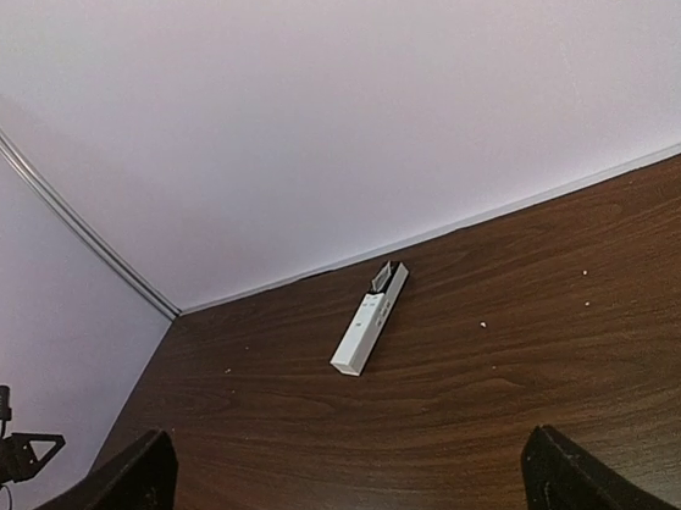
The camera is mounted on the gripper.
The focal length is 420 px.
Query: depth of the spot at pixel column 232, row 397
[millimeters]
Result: 571 mm
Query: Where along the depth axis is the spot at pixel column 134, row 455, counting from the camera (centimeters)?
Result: 7.7 cm
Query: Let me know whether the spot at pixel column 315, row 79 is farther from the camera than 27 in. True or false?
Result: false
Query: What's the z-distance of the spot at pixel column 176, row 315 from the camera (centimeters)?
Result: 100.1 cm
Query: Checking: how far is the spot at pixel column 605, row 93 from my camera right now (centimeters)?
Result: 36.7 cm
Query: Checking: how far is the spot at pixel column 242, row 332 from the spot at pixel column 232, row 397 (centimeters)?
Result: 14.3 cm
